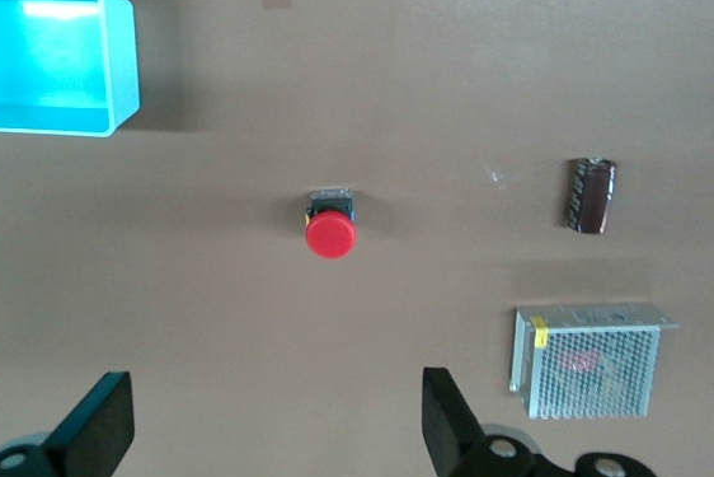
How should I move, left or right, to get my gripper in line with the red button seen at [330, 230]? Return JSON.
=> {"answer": "right"}
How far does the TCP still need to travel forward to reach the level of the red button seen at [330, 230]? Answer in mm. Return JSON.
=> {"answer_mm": 218}
